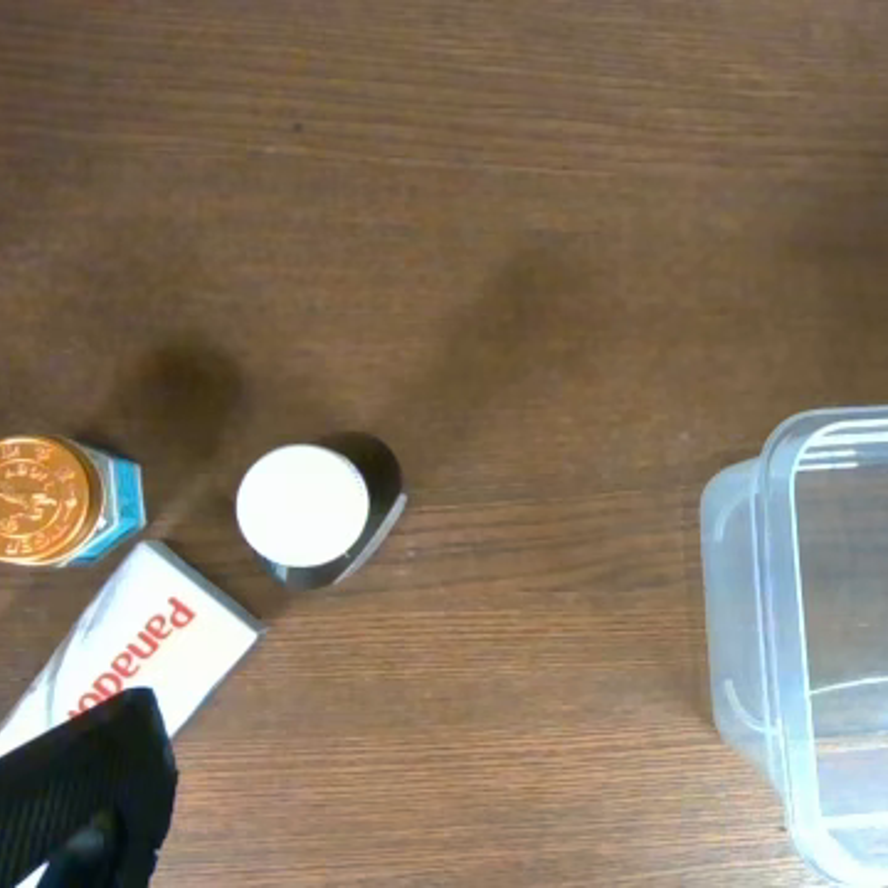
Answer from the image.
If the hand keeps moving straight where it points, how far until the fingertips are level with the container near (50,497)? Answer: around 13.7 cm
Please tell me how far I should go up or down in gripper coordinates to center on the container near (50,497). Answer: down: 4.7 cm
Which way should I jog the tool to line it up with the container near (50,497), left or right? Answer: left
